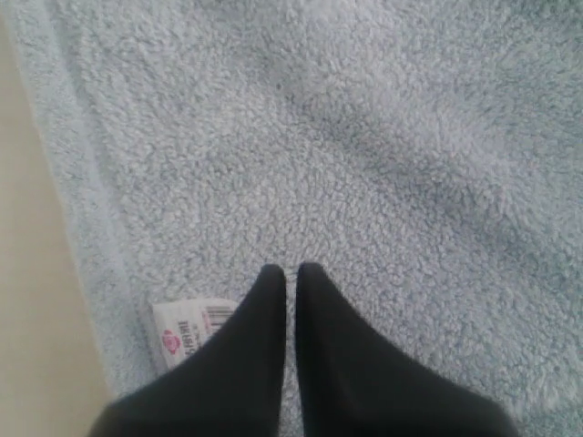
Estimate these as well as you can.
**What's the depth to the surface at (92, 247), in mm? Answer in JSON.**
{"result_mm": 170}

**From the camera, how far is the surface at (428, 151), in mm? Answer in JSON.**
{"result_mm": 158}

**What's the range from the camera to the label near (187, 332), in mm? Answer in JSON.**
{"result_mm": 169}

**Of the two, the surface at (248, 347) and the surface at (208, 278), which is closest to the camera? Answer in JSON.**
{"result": "surface at (248, 347)"}

